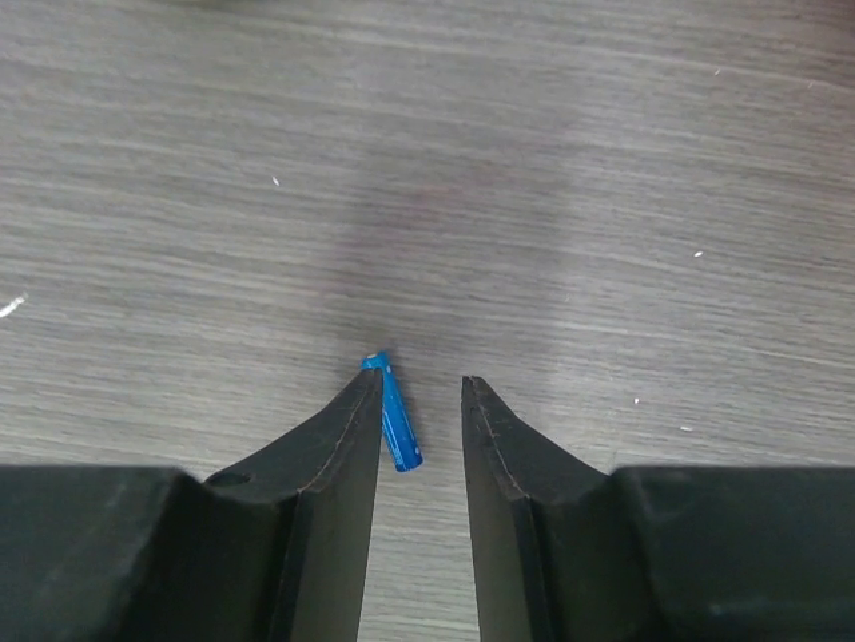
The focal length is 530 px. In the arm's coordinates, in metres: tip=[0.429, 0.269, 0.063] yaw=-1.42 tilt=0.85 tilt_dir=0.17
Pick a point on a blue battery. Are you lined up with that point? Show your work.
Blue battery: at (398, 434)
Where the gripper would land if lowered vertically: (424, 367)
Gap right in the image ≈ -0.009 m
Gap up in the image ≈ -0.023 m
Image right, in the arm's axes = (cos(yaw), sin(yaw)) = (cos(-1.42), sin(-1.42)) = (0.150, -0.989)
Image up, in the arm's axes = (-sin(yaw), cos(yaw)) = (0.989, 0.150)
Move = gap right · image right + gap up · image up = -0.009 · (0.150, -0.989) + (-0.023) · (0.989, 0.150) = (-0.024, 0.005) m
New position = tip + move = (0.429, 0.269) + (-0.024, 0.005) = (0.405, 0.274) m
Length of the move = √((-0.024)² + 0.005²) = 0.025 m
Lined up (within 0.02 m)? 0.025 ≥ 0.02, so no
